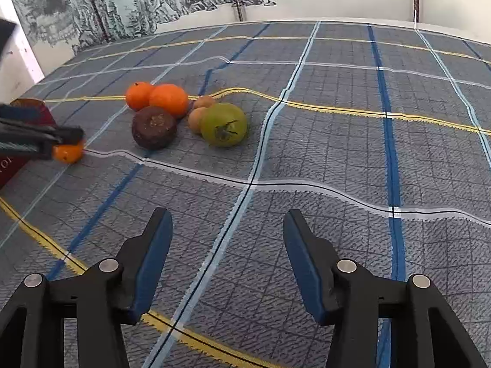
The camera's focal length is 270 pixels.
Please say which way the dark brown fruit located at column 154, row 127 must be moved horizontally for it to be centred in this photo.
Right
Is the gripper opening of 1 in wide enough to fit around the green fruit located at column 223, row 121?
No
Is the dark brown fruit located at column 154, row 127 more than 0.9 in wide from edge to edge?
Yes
